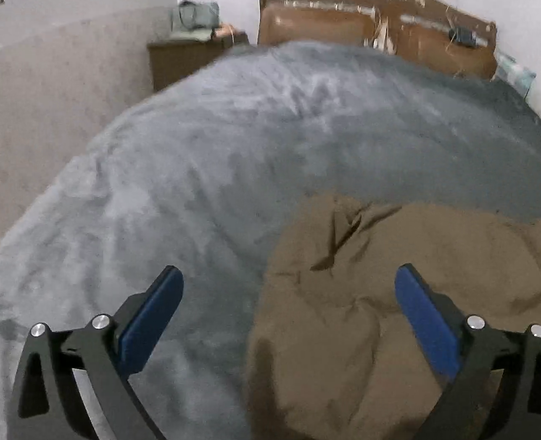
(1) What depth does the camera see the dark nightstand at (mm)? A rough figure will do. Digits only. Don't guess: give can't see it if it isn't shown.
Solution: 1505
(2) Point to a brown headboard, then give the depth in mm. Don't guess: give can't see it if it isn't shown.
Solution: (376, 33), 1362 mm
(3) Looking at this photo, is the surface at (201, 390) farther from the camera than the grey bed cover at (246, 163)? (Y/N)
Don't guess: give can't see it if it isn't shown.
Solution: N
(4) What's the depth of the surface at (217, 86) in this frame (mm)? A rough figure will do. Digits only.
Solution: 805
